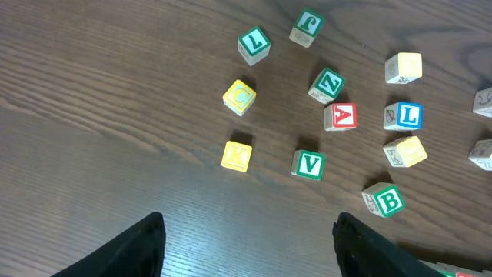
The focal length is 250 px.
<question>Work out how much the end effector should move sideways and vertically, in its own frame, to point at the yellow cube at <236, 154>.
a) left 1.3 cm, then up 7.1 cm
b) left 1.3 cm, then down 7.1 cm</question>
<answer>b) left 1.3 cm, then down 7.1 cm</answer>
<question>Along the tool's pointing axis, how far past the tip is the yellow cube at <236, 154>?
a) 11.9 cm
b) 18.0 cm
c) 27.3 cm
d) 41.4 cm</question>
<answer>b) 18.0 cm</answer>
